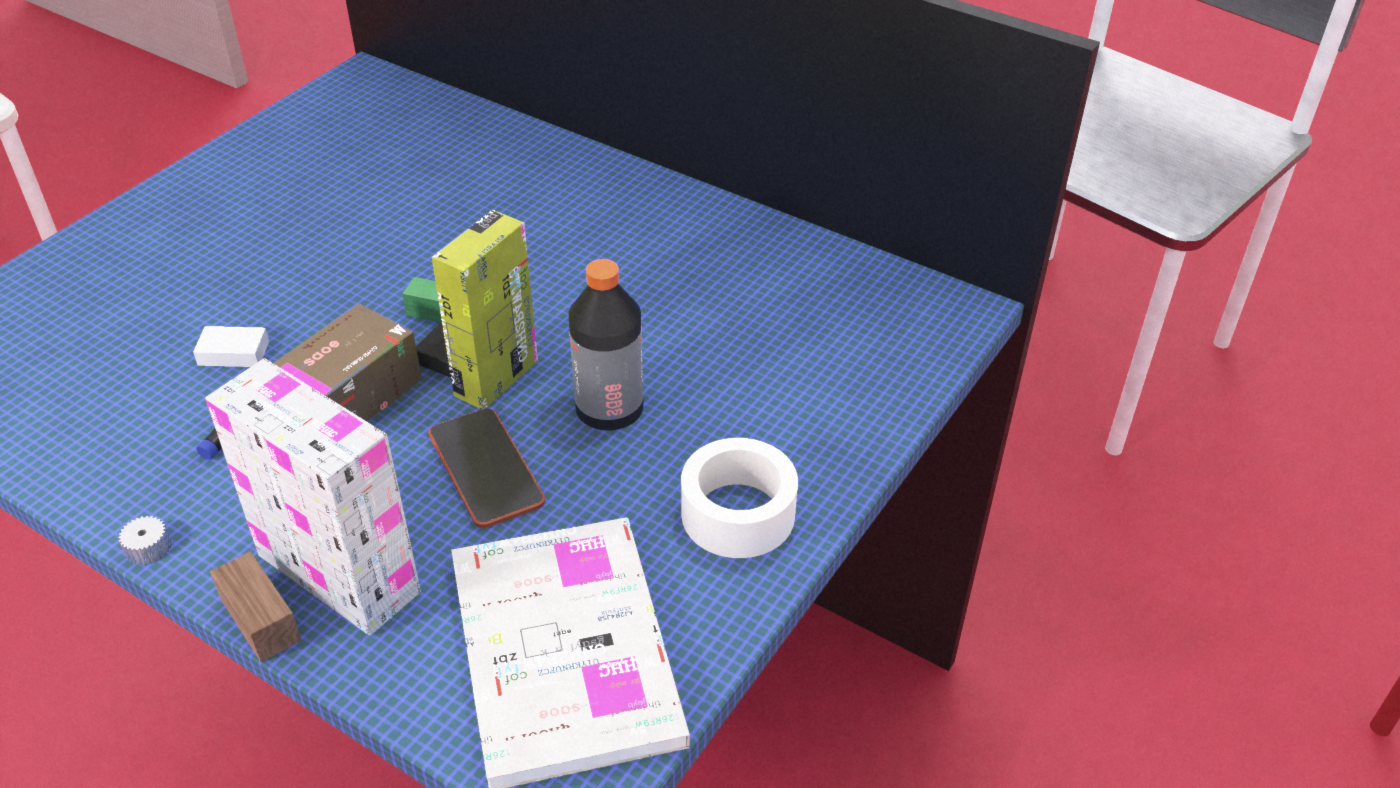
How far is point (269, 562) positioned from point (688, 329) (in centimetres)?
49.9

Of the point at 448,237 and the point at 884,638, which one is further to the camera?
the point at 884,638

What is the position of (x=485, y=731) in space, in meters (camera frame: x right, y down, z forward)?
(-0.170, 0.268, 1.069)

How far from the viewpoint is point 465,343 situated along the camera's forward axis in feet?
4.29

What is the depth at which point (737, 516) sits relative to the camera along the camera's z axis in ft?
3.93

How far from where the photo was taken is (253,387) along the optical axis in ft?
3.59

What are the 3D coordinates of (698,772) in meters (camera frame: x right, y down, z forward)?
(-0.002, 0.517, 1.838)

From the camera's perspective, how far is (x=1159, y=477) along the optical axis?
2.25 meters

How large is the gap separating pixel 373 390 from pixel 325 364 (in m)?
0.05

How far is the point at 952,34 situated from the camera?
134.4cm

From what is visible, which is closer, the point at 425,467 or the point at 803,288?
the point at 425,467

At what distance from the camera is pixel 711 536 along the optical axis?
121.5cm

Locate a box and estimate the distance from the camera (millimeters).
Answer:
[357,361], 1317 millimeters

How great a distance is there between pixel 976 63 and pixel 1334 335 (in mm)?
1492

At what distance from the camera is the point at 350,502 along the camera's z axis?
105.6 centimetres

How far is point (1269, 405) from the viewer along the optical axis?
2.37 m

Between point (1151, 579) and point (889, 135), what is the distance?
98.1 cm

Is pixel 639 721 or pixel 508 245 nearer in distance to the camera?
pixel 639 721
